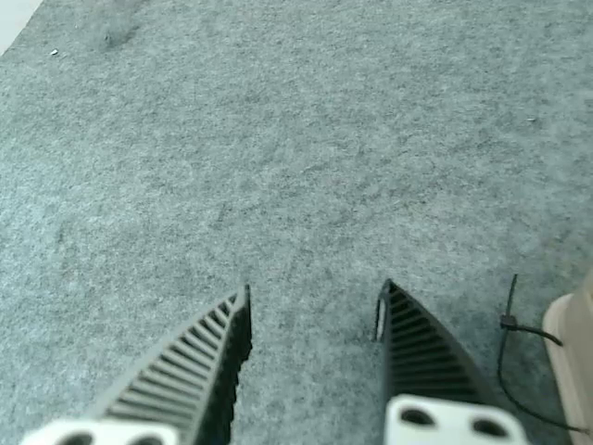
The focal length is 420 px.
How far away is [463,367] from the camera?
0.09m

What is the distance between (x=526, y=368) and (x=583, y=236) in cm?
7.0

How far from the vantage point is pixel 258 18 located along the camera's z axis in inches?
13.77

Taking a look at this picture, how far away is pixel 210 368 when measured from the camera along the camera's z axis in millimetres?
92

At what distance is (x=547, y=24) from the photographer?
0.28 m

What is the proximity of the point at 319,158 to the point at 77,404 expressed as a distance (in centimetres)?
18.2

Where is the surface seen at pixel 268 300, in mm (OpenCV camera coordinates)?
(-13, 40, 211)

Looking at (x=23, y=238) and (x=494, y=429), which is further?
(x=23, y=238)

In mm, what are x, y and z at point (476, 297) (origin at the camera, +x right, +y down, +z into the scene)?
(83, 34, 191)

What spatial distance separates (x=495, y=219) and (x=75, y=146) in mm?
286

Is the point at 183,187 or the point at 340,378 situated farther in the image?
the point at 183,187

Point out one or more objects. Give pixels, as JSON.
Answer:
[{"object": "black cable tie", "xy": [515, 325]}]

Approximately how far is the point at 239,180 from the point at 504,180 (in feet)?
0.49

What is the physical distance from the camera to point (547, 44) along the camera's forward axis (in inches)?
10.56

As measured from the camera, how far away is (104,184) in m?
0.28

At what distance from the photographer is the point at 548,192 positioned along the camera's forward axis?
21.1 cm

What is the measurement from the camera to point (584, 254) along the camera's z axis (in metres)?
0.19
